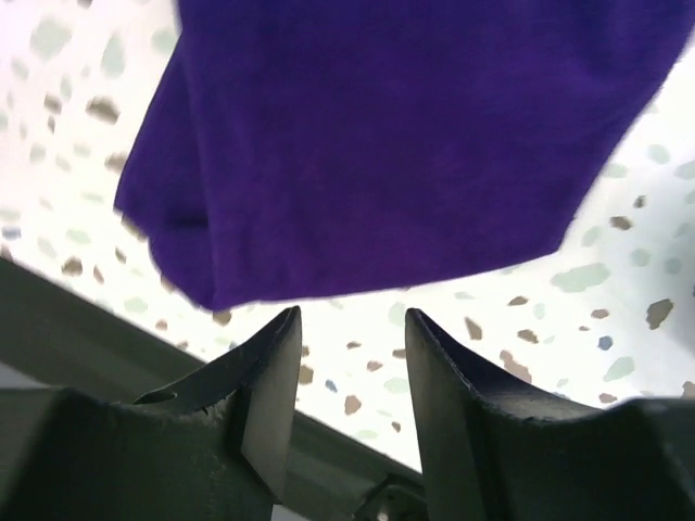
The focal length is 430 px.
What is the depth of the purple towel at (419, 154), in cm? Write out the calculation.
Physical span ~ 24.7 cm
Edge pixels: (130, 154), (608, 154)
Span in the image = 608 - 130 = 478 px
Depth = focal length * physical span / span in the image = 430 * 24.7 / 478 = 22.2 cm
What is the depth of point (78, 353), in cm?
33.0
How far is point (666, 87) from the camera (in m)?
0.18
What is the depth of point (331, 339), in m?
0.28
